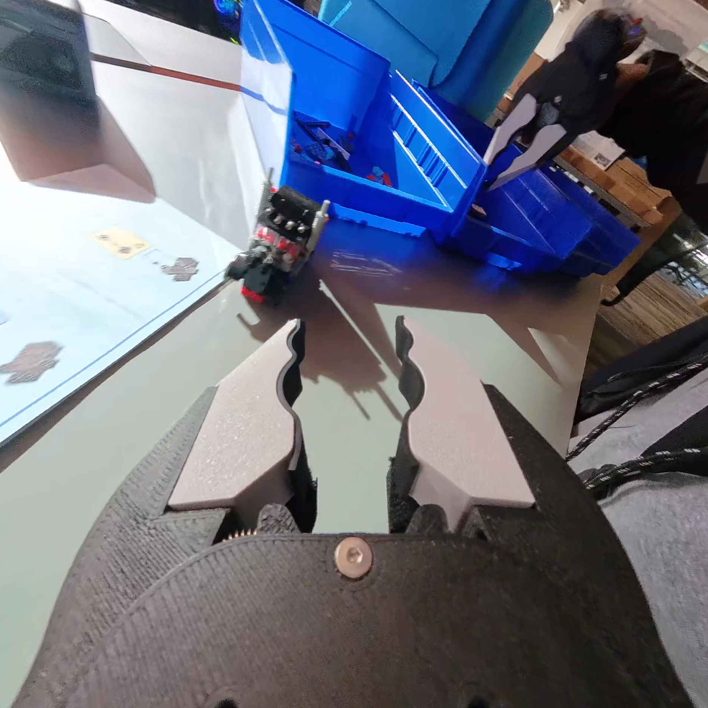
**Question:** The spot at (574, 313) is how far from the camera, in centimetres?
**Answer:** Approximately 48.7 centimetres.

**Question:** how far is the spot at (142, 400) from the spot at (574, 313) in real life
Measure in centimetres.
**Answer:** Roughly 57.6 centimetres.

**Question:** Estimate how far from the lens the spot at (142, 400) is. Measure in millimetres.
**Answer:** About 148 millimetres from the camera.

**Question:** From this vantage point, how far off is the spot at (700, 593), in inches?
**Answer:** The spot at (700, 593) sits about 5.6 inches away.

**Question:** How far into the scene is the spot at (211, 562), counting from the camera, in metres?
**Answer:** Around 0.050 metres.

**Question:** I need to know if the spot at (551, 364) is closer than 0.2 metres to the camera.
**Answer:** No.

